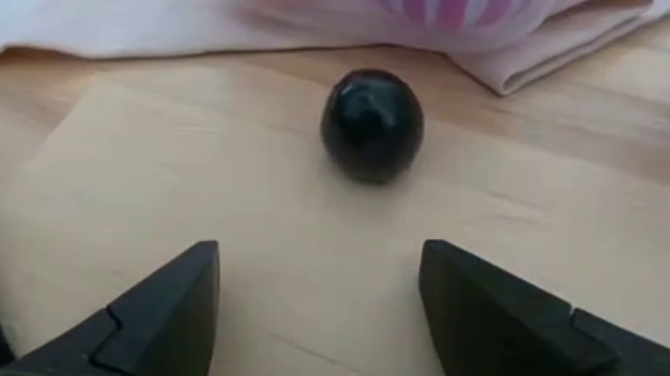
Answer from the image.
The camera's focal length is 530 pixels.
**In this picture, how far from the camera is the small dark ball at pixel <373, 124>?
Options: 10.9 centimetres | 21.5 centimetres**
10.9 centimetres

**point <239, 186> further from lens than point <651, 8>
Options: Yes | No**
No

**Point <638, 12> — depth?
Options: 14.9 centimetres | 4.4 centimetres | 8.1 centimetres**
14.9 centimetres

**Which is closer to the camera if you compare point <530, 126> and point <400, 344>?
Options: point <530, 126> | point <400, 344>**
point <400, 344>

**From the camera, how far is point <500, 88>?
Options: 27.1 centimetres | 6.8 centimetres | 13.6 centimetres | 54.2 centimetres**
13.6 centimetres

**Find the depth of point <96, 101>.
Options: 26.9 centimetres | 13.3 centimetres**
13.3 centimetres

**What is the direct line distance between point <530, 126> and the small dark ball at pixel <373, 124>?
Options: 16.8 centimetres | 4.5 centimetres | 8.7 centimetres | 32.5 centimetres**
4.5 centimetres

